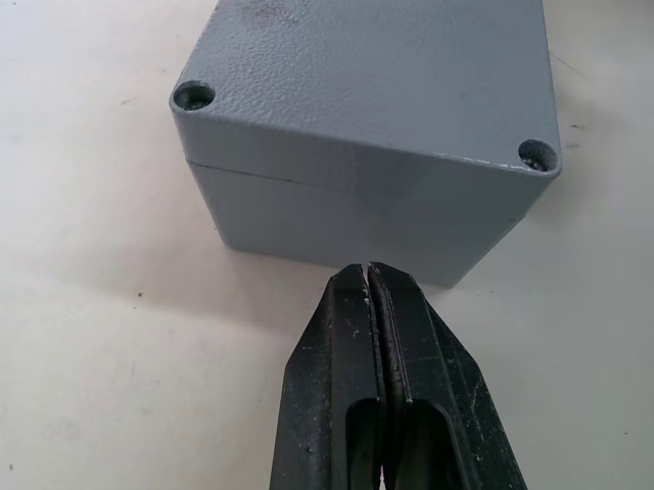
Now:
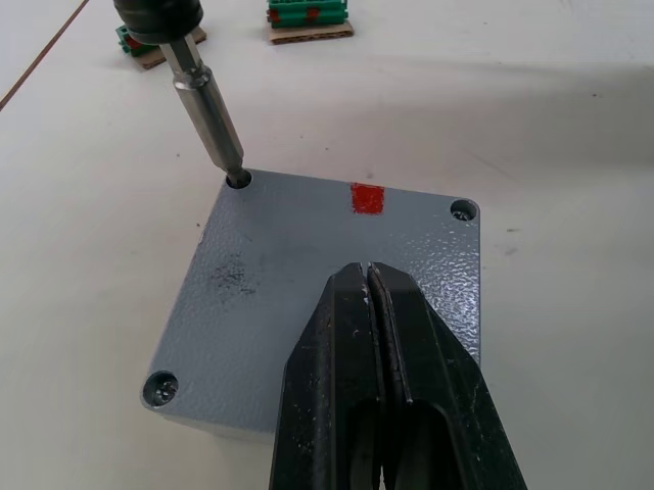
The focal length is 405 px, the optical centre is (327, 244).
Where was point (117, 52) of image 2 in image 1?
out of view
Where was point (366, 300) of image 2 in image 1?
on the gripper
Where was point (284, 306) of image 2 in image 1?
[339, 48]
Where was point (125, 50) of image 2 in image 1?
out of view
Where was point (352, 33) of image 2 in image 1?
out of view
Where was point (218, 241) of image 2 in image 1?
out of view
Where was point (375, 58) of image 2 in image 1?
out of view
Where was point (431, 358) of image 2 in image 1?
on the gripper
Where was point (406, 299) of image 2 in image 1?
on the gripper
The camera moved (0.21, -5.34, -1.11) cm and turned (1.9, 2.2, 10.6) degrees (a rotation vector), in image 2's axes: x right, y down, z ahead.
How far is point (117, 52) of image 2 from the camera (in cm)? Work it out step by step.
In image 1: out of view, so can't triangulate
Estimated depth ≈ 23.3 cm
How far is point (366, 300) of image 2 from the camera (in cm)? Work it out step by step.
In image 1: it moves with the camera, so can't triangulate
Estimated depth ≈ 8.1 cm
